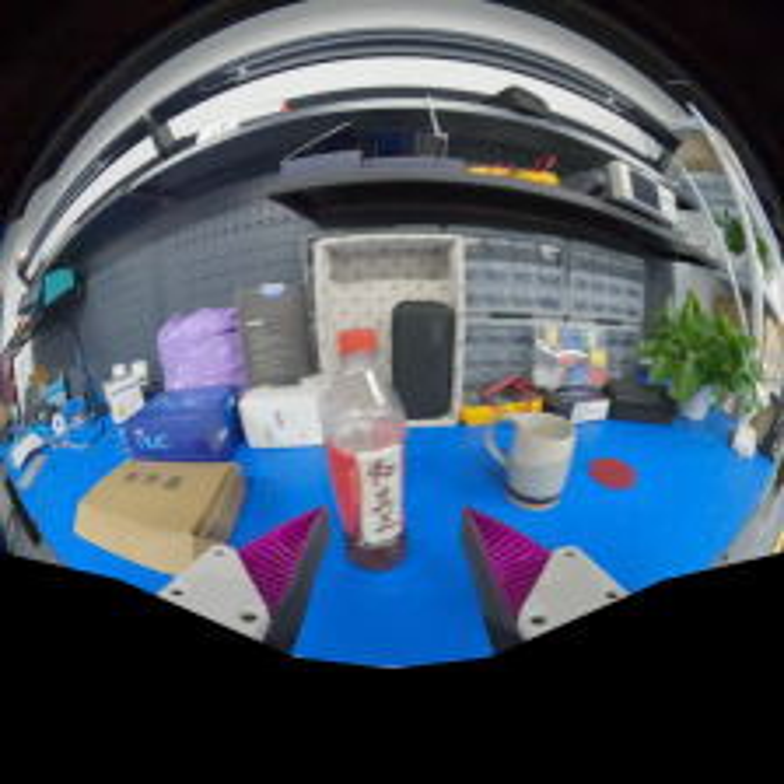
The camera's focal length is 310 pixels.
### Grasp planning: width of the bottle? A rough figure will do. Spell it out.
Six centimetres.

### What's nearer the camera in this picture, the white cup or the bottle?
The bottle.

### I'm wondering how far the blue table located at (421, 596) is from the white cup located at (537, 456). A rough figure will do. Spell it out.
Twenty centimetres.

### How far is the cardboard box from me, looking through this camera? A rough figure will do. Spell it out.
Twenty-four centimetres.

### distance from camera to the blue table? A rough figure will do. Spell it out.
Twenty-four centimetres.

